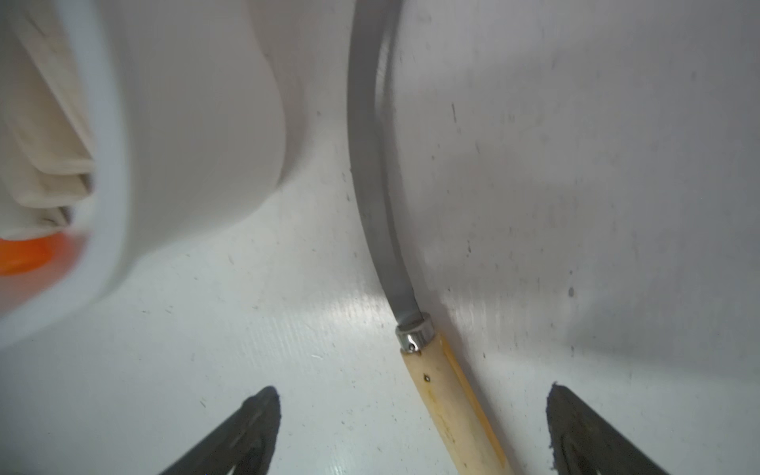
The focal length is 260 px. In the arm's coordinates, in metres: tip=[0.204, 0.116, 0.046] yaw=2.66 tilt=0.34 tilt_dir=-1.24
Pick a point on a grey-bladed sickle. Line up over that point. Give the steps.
Grey-bladed sickle: pixel (376, 215)
Going straight down, the gripper lands at: (407, 368)
Offset right in the picture ≈ -0.016 m
Offset up in the picture ≈ 0.057 m
Picture right, in the arm's axes = (cos(yaw), sin(yaw)) = (cos(2.66), sin(2.66)) = (-0.886, 0.463)
Picture up, in the arm's axes = (-sin(yaw), cos(yaw)) = (-0.463, -0.886)
Move = offset right · picture right + offset up · picture up = -0.016 · (-0.886, 0.463) + 0.057 · (-0.463, -0.886) = (-0.012, -0.058) m
Target = tip + move = (0.204, 0.116) + (-0.012, -0.058) = (0.192, 0.058) m
Distance to move = √((-0.012)² + (-0.058)²) = 0.059 m
Already lined up (within 0.02 m)? 0.059 ≥ 0.02, so no
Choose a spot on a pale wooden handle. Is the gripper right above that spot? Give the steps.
Pale wooden handle: pixel (460, 421)
Going straight down, the gripper lands at: (407, 368)
Offset right in the picture ≈ 0.022 m
Offset up in the picture ≈ -0.019 m
Picture right, in the arm's axes = (cos(yaw), sin(yaw)) = (cos(2.66), sin(2.66)) = (-0.886, 0.463)
Picture up, in the arm's axes = (-sin(yaw), cos(yaw)) = (-0.463, -0.886)
Move = offset right · picture right + offset up · picture up = 0.022 · (-0.886, 0.463) + (-0.019) · (-0.463, -0.886) = (-0.011, 0.027) m
Target = tip + move = (0.204, 0.116) + (-0.011, 0.027) = (0.193, 0.143) m
Distance to move = √((-0.011)² + 0.027²) = 0.029 m
Lined up (within 0.02 m)? 0.029 ≥ 0.02, so no
